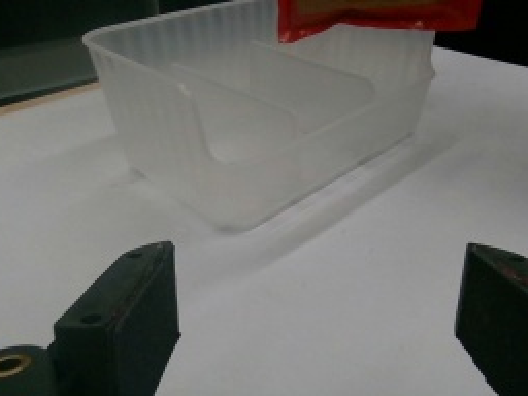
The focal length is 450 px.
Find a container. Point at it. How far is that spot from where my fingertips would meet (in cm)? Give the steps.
Where the fingertips would meet: at (312, 277), depth ≈ 11.4 cm
Container: at (250, 116), depth ≈ 28.9 cm
Forward = object depth − fingertip depth = 28.9 − 11.4 = 17.5 cm
Right of the fingertips ≈ -2.5 cm
Down from the fingertips ≈ -9.2 cm
Distance = √(forward² + right² + down²) = √(17.5² + (-2.5)² + (-9.2)²) = 19.9 cm
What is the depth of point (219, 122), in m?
0.318
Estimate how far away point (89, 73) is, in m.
1.733
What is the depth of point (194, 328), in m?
0.220
